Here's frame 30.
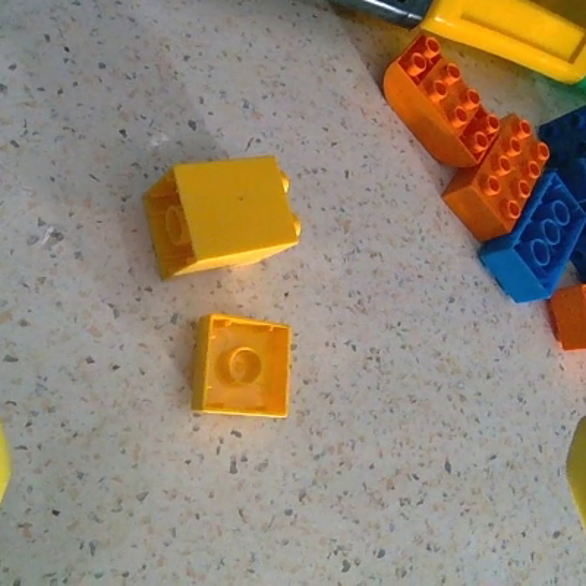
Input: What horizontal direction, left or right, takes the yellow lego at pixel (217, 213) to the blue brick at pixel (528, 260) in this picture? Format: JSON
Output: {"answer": "right"}
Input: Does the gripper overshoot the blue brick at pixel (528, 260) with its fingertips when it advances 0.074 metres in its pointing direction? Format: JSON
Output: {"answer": false}
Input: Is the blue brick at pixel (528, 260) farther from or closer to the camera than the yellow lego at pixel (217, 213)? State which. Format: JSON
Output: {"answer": "farther"}
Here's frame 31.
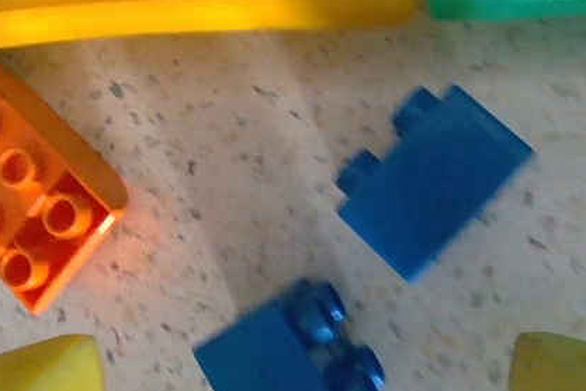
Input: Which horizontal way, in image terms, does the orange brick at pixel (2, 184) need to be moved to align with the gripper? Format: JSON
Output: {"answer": "right"}
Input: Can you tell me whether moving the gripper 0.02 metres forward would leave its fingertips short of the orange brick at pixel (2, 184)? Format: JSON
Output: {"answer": true}
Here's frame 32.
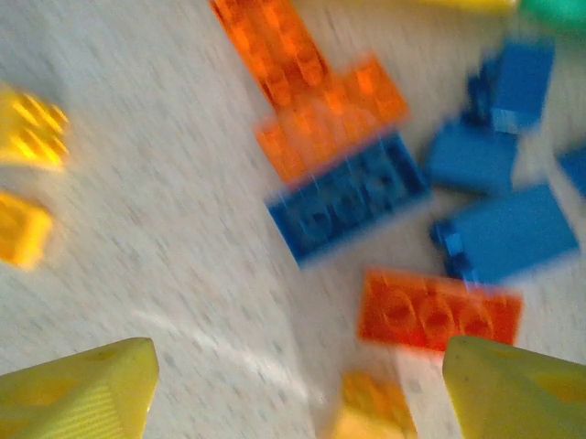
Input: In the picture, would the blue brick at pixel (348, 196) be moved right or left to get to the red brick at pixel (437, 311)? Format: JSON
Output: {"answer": "right"}
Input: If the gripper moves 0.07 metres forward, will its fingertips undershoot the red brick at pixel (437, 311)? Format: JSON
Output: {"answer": false}
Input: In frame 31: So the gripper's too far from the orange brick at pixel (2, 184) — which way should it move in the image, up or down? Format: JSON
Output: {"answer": "up"}
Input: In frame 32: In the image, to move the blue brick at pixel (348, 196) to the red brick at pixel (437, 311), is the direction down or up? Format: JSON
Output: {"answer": "down"}
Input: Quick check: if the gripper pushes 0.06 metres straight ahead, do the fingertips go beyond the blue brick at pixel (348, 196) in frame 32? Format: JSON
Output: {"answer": false}
